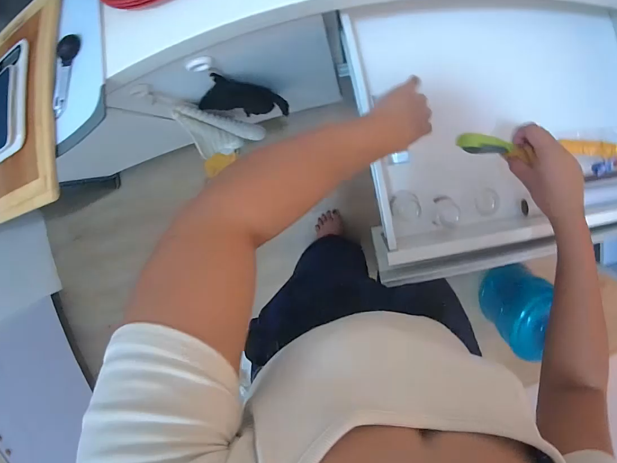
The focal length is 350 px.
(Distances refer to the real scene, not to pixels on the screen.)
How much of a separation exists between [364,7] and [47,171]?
0.53 metres

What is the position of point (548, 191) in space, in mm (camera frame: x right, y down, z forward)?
(250, -46, 297)

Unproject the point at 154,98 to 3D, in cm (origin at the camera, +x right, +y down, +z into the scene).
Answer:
(-27.5, -23.6, 53.6)

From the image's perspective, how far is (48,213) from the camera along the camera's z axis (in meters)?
1.24

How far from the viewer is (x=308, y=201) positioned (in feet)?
1.01

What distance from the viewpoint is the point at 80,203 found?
1.28m

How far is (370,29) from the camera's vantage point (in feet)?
1.51

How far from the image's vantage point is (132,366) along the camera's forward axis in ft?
0.48

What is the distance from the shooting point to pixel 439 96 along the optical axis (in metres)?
0.48

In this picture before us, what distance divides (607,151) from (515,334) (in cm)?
66.9

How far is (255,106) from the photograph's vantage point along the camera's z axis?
2.316ft

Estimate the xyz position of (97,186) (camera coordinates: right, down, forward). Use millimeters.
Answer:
(-911, -205, 1286)

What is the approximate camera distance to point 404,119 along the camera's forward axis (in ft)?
1.26

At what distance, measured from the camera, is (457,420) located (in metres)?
0.17
